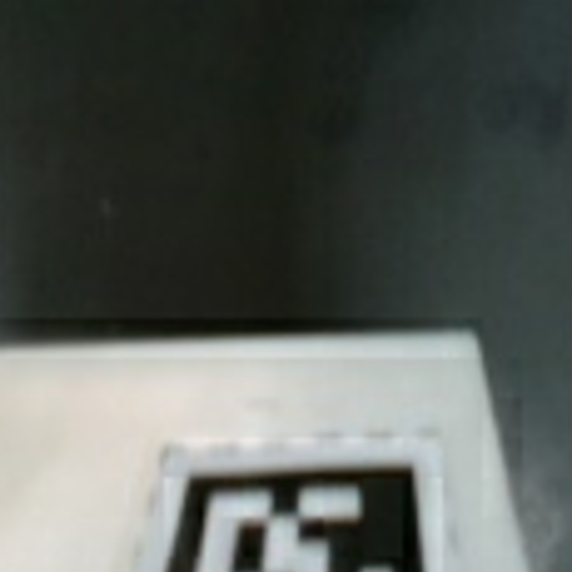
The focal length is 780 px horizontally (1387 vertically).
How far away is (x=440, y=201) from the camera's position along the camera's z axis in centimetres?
13.3

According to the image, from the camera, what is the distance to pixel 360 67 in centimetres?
13.0

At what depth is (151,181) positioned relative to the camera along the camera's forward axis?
0.136 metres

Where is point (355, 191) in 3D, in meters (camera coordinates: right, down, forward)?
(0.012, -0.009, 0.134)

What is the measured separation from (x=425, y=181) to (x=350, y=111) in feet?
0.048

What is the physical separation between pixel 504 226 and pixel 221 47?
0.051 metres

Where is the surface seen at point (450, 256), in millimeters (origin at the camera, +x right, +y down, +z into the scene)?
(28, -3, 134)

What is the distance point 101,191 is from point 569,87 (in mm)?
80

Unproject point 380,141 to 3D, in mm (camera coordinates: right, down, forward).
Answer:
(16, -14, 132)

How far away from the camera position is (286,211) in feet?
0.443

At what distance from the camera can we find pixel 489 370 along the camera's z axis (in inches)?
5.42

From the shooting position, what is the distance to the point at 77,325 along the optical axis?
142mm

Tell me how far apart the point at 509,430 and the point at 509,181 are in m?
0.026

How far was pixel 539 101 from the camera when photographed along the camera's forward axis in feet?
0.420

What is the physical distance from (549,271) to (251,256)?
5.2 cm

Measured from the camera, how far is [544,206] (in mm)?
131

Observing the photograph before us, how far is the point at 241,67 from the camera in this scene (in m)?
0.131
